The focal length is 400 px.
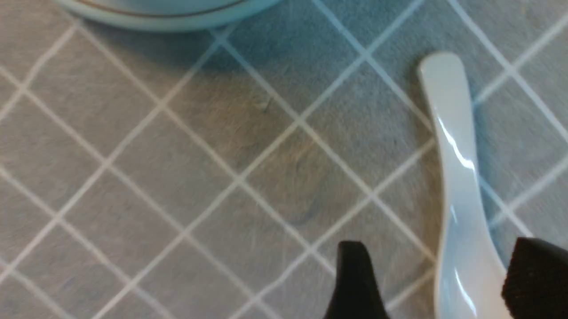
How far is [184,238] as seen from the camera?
0.643 ft

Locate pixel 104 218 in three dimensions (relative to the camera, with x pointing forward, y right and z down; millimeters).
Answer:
(196, -87, 29)

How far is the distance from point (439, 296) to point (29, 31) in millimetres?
220

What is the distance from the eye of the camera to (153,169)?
0.189 metres

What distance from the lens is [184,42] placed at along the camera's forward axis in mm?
177

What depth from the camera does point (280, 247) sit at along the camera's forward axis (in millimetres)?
194

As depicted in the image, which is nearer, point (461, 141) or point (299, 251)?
point (461, 141)

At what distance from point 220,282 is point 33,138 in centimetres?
11.1

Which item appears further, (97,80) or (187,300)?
(187,300)

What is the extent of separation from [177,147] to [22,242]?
9.4 centimetres

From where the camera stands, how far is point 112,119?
0.608 feet

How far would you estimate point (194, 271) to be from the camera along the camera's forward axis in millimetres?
200

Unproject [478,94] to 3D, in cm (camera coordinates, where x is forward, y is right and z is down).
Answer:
(17.3, 8.4, -2.8)

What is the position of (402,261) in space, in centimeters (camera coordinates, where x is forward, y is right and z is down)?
(19.1, 5.7, 4.9)

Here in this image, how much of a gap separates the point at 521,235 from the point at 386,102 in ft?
0.293

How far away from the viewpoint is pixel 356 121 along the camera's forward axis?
0.586ft

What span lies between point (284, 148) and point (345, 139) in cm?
2.8

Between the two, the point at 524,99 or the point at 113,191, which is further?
the point at 113,191

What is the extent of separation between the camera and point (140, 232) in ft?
0.646

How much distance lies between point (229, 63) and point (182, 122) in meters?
0.034

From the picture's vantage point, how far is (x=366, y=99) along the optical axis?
6.95 inches
